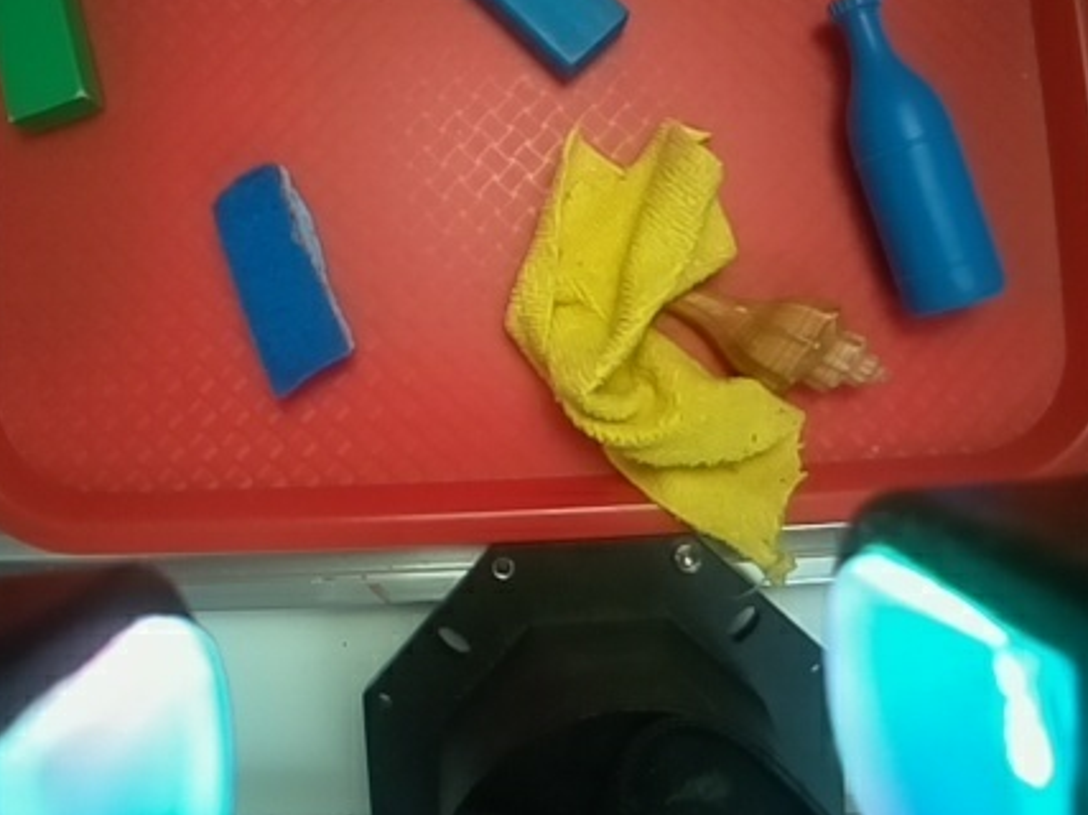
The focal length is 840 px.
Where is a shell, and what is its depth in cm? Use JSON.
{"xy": [793, 342], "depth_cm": 26.3}
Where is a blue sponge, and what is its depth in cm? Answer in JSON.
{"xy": [284, 276], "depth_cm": 27.5}
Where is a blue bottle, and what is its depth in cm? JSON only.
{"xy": [913, 164], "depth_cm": 26.9}
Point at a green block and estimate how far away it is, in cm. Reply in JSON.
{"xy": [34, 34], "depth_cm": 27.7}
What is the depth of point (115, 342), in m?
0.284
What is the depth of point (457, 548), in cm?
28.6
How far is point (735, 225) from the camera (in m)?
0.292
